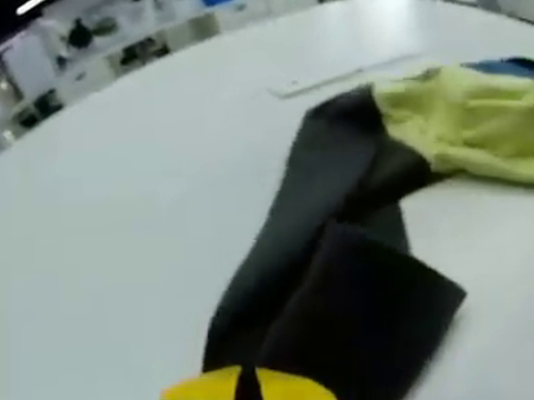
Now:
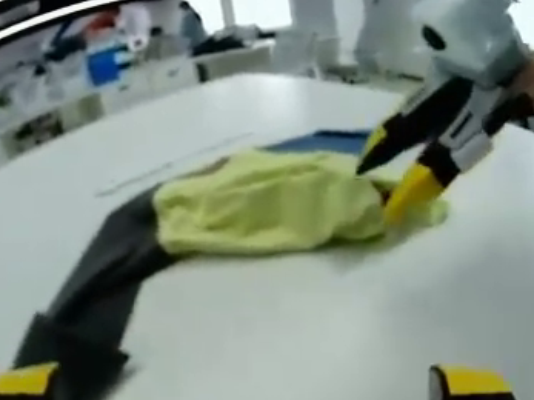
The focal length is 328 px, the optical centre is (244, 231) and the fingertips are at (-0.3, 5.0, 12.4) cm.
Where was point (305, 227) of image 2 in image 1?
out of view
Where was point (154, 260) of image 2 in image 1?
[408, 176]
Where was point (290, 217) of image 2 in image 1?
out of view
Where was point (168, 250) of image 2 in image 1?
[431, 163]
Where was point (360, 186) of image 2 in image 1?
out of view
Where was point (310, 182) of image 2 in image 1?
out of view
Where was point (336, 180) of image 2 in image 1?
out of view
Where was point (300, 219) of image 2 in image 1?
out of view
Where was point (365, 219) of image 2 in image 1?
out of view
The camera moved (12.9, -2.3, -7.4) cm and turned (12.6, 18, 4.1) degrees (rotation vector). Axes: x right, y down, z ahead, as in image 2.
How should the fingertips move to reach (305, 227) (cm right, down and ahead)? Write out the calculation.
In image 1: out of view, so can't triangulate
Estimated depth ~ 29.5 cm
Right of the camera = (x - centre x) * depth / focal length = (305 - 244) * 29.5 / 328 = 5.5 cm
Down from the camera = (y - centre y) * depth / focal length = (227 - 231) * 29.5 / 328 = -0.4 cm
Offset = (right, down, depth) - fingertips = (5.5, -0.4, 29.5) - (-0.3, 5.0, 12.4) = (5.8, -5.4, 17.1) cm
Would closing now pinch that exact spot? no
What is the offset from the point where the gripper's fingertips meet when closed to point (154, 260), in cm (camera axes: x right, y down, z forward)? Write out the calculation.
In image 1: (408, 176)
Lens distortion: too large to triangulate
Estimated depth ~ 30.2 cm
Right of the camera ~ -8.6 cm
Down from the camera ~ 2.8 cm
Offset = (right, down, depth) - fingertips = (-8.6, 2.8, 30.2) - (-0.3, 5.0, 12.4) = (-8.3, -2.2, 17.8) cm
Would closing now pinch that exact spot? no
